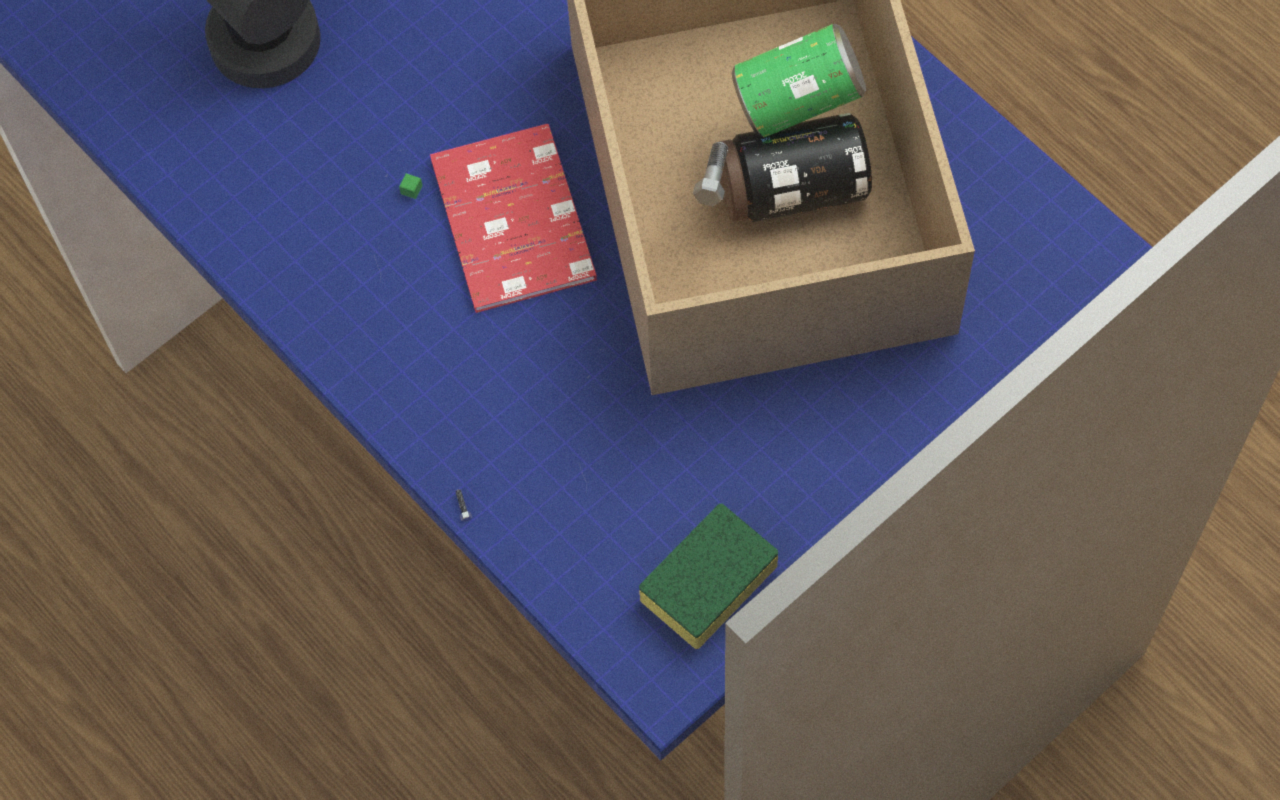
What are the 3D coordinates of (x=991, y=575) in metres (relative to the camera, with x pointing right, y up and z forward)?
(0.298, -0.149, 2.137)

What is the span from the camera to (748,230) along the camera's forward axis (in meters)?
2.462

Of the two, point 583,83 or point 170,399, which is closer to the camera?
point 583,83

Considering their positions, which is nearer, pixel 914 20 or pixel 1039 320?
pixel 1039 320

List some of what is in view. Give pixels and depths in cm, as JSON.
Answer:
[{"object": "sponge", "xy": [708, 575], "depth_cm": 227.8}, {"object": "book", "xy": [513, 218], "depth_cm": 246.6}]

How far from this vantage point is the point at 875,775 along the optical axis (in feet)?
7.954

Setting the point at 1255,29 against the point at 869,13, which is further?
the point at 1255,29

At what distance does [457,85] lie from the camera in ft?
8.347

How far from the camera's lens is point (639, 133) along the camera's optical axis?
2.511m

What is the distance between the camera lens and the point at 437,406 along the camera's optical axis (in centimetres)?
239.7

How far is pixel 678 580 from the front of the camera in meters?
2.277

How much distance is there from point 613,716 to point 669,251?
0.916 metres

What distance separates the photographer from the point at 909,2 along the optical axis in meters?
3.619

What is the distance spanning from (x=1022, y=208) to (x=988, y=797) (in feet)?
3.069

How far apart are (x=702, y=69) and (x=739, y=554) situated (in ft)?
1.766

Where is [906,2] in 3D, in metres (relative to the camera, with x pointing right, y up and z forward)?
(0.383, 0.571, 3.619)

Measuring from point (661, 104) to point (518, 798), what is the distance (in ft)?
3.362

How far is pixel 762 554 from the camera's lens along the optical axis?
228.5cm
